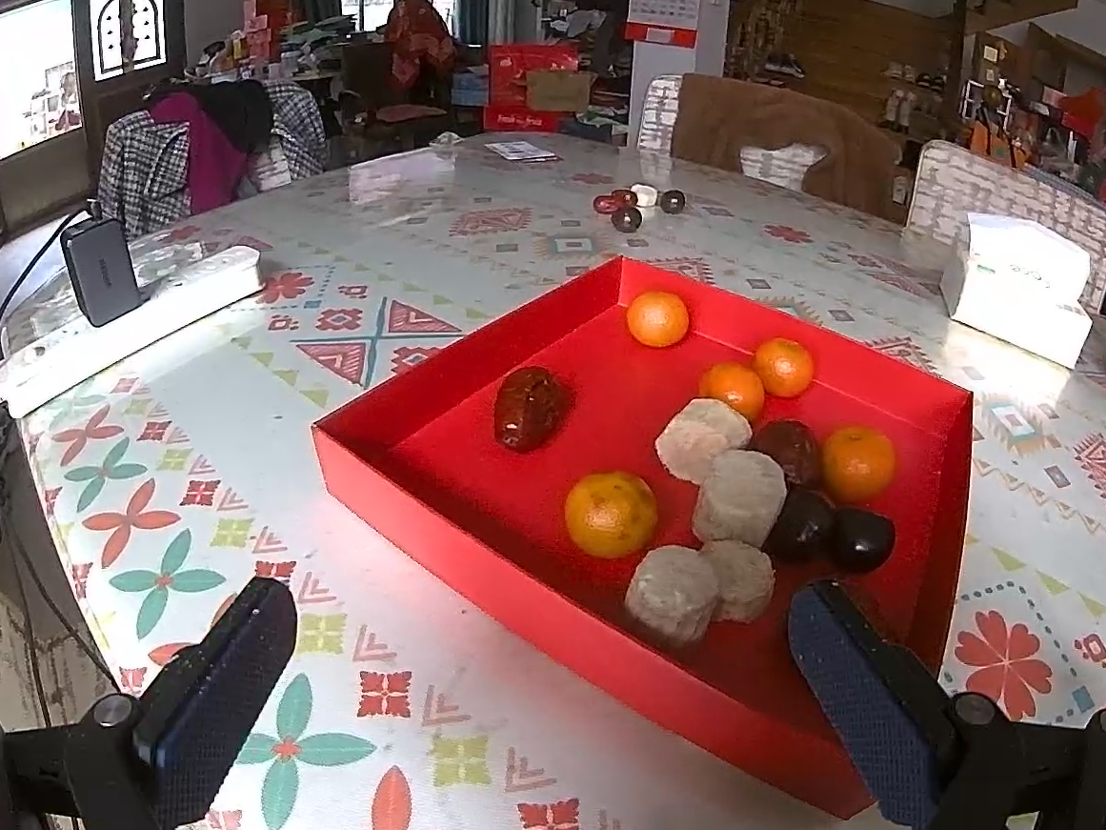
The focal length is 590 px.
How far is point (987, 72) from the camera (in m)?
1.861
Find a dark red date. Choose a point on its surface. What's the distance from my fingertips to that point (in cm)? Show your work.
Where the fingertips would meet: at (543, 563), depth ≈ 13.1 cm
Dark red date: at (530, 405), depth ≈ 25.2 cm
Ahead = object depth − fingertip depth = 25.2 − 13.1 = 12.1 cm
Right of the fingertips ≈ -0.6 cm
Down from the fingertips ≈ -3.7 cm
Total distance = √(ahead² + right² + down²) = √(12.1² + (-0.6)² + (-3.7)²) = 12.7 cm
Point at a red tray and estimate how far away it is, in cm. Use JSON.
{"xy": [394, 455], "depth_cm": 25.4}
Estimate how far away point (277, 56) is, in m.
3.231
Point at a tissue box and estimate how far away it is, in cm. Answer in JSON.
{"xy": [1018, 289], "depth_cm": 36.5}
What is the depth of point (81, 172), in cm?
340.4
